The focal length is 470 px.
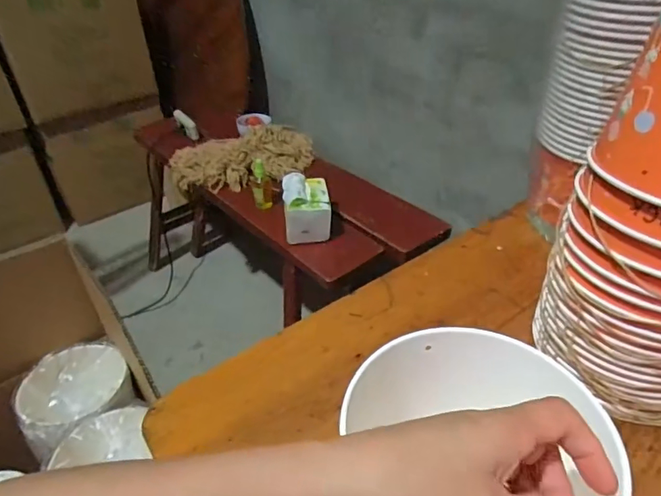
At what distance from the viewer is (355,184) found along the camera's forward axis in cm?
116.3

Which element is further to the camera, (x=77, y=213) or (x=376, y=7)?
(x=77, y=213)

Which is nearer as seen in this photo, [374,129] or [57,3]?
[374,129]

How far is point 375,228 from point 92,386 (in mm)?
624

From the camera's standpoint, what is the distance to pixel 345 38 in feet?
4.386

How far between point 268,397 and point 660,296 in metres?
0.354

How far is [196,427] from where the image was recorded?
1.441 feet

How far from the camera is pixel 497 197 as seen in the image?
1.075 m

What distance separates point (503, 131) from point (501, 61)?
5.63 inches

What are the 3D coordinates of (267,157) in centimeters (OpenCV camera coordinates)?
(-16.5, -23.8, 123.1)

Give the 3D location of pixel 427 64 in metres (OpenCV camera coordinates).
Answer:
(0.237, -0.448, 1.149)

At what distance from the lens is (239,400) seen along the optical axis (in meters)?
0.461

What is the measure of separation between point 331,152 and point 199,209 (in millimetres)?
555

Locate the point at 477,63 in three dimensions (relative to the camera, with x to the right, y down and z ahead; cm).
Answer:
(32.1, -40.4, 103.0)

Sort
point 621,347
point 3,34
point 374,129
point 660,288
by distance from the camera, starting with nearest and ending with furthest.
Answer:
point 660,288 < point 621,347 < point 374,129 < point 3,34

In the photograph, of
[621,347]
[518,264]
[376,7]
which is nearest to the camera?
[621,347]

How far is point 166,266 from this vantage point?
1.583 meters

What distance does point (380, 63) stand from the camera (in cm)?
127.1

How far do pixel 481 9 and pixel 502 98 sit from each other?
7.28 inches

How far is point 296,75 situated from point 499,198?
83.0cm

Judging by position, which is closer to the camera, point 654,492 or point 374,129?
point 654,492

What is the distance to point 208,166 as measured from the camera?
1209 millimetres

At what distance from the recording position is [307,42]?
1456 mm
